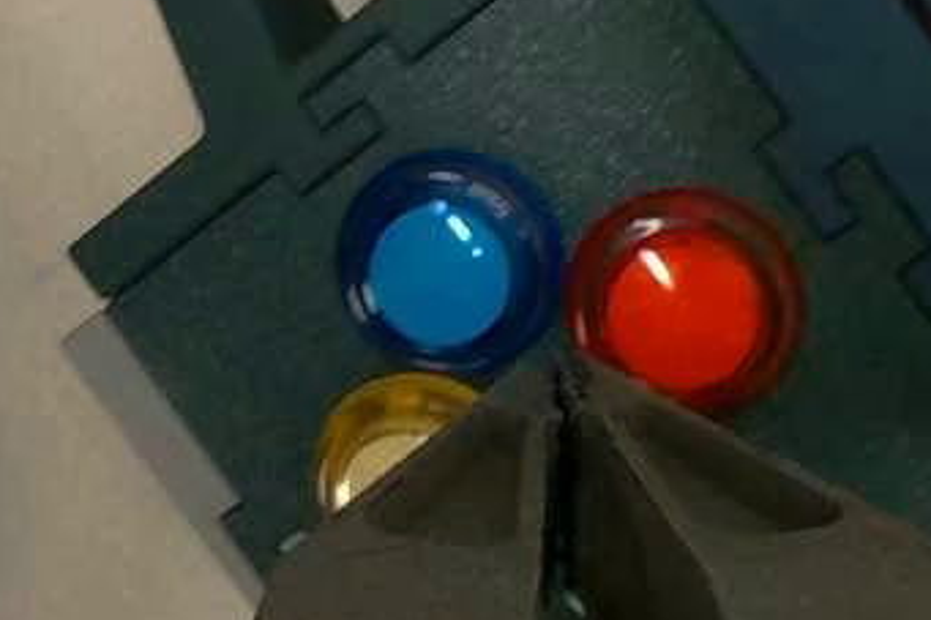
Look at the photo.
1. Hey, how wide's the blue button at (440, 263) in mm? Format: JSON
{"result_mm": 20}
